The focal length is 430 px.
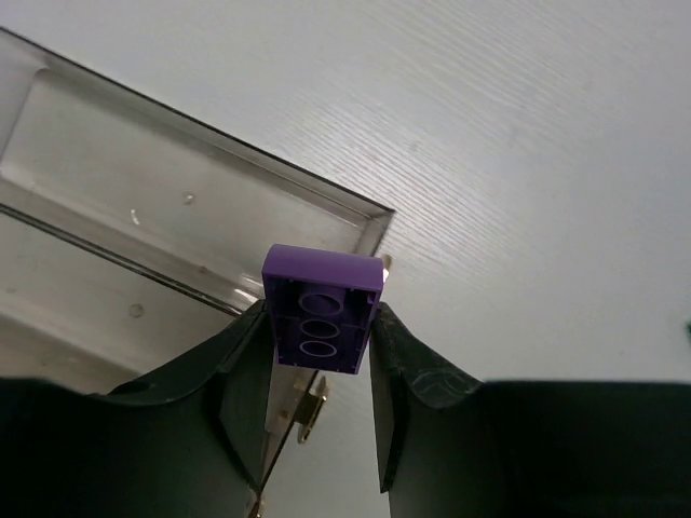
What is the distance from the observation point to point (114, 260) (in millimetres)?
263

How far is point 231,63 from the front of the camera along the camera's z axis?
0.259 meters

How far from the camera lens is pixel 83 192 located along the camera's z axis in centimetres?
25.9

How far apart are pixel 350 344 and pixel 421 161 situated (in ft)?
0.548

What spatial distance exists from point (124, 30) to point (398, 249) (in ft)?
0.706

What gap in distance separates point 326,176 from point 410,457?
0.732ft

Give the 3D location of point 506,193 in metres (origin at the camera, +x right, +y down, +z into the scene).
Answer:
(0.110, -0.045, 0.275)

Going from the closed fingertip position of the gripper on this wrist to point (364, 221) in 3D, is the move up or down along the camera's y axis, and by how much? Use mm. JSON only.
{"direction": "up", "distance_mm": 43}

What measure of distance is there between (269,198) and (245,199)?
0.049ft

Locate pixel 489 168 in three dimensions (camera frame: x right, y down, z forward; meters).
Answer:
(0.098, -0.061, 0.273)

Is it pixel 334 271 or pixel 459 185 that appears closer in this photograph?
pixel 334 271

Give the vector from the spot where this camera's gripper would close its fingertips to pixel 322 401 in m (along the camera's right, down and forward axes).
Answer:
(-0.003, 0.059, 0.081)

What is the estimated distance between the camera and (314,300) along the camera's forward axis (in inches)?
4.90

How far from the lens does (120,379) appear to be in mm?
262

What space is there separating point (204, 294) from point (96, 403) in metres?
0.234

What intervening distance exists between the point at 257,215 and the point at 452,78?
151mm

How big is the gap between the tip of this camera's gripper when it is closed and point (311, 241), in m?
0.124

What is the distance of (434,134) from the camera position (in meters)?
0.269

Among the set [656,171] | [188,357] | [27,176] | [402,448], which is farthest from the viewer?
[656,171]

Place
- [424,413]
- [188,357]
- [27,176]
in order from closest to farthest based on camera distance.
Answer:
1. [424,413]
2. [188,357]
3. [27,176]

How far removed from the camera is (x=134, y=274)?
0.264m

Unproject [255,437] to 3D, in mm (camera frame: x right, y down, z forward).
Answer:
(-22, 46, 111)

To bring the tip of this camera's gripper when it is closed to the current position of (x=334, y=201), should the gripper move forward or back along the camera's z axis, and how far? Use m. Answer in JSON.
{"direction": "forward", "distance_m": 0.119}

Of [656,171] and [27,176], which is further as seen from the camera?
[656,171]

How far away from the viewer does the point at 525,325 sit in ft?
0.924

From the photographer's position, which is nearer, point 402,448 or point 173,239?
point 402,448

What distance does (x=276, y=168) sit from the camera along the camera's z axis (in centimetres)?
26.4
